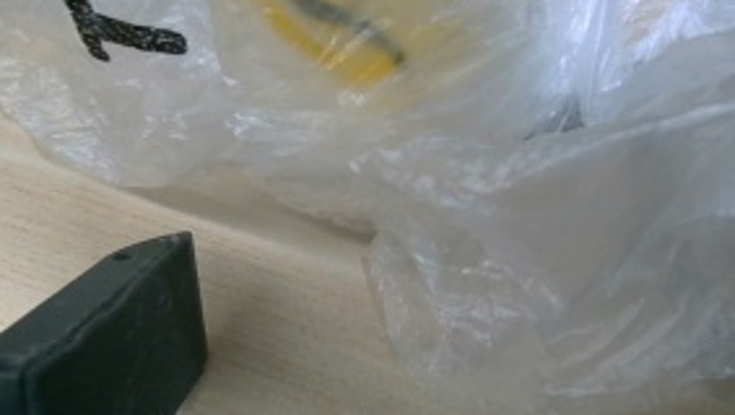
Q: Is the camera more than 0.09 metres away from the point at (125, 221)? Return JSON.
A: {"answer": true}
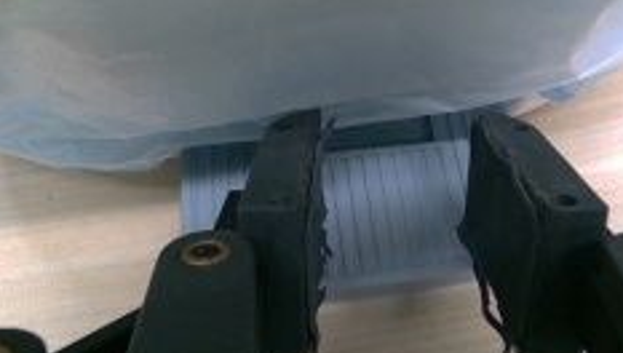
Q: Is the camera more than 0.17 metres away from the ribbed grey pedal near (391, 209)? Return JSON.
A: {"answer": false}
